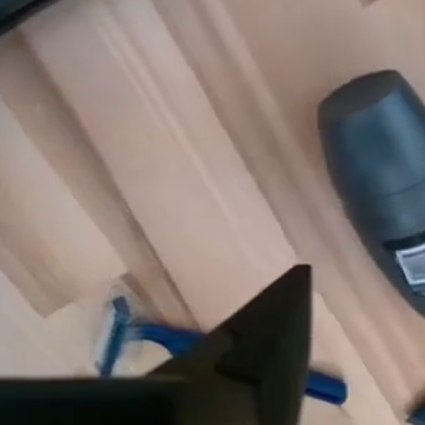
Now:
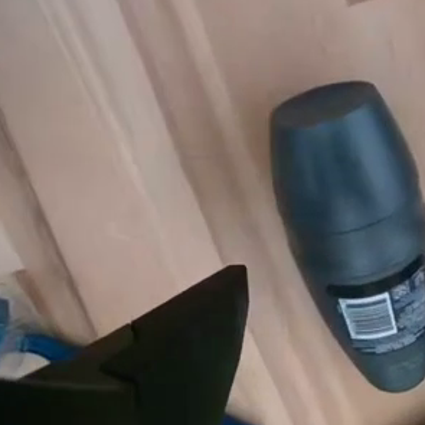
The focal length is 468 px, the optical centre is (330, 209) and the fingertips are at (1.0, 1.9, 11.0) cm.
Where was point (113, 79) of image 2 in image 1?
[180, 107]
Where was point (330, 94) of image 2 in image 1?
[364, 86]
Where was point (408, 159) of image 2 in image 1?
out of view
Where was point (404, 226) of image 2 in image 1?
out of view
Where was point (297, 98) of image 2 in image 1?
[336, 93]
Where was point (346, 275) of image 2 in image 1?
[397, 230]
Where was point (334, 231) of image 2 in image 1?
[382, 195]
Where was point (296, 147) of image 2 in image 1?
[343, 134]
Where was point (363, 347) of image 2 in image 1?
[420, 291]
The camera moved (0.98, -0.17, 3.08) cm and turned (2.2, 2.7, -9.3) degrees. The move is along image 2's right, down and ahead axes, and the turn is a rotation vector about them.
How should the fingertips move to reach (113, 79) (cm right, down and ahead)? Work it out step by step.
Match in image 1: (180, 107)
Lens distortion: small
With the camera's turn undone = (180, 107) rotated by (-2.2, -2.7, 9.3) degrees = (174, 99)
Disparity in x = 174 - 113 = 61 px
Pixels from centre = 174 - 330 = -156 px
Depth = (focal length * move right - pixels from centre * move ahead) / disparity = (468 * 0.98 - (-156) * 3.08) / 61 = (458.64 - (-480.48)) / 61 = 939.12 / 61 = 15.4 cm
Right of the camera = (x - centre x) * depth / focal length = (113 - 330) * 15.4 / 468 = -7.1 cm
Down from the camera = (y - centre y) * depth / focal length = (79 - 209) * 15.4 / 468 = -4.3 cm
From the fingertips = (right, down, depth) - fingertips = (-7.1, -4.3, 15.4) - (1.0, 1.9, 11.0) = (-8.1, -6.2, 4.4) cm
Would the fingertips close on that exact spot? no
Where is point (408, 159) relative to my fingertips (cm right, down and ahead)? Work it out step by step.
Match in image 1: out of view, so can't triangulate
Depth ~ 13.5 cm
Right of the camera = (x - centre x) * depth / focal length = (408 - 330) * 13.5 / 468 = 2.2 cm
Down from the camera = (y - centre y) * depth / focal length = (159 - 209) * 13.5 / 468 = -1.4 cm
From the fingertips = (right, down, depth) - fingertips = (2.2, -1.4, 13.5) - (1.0, 1.9, 11.0) = (1.2, -3.3, 2.5) cm
Would the fingertips close on that exact spot? no
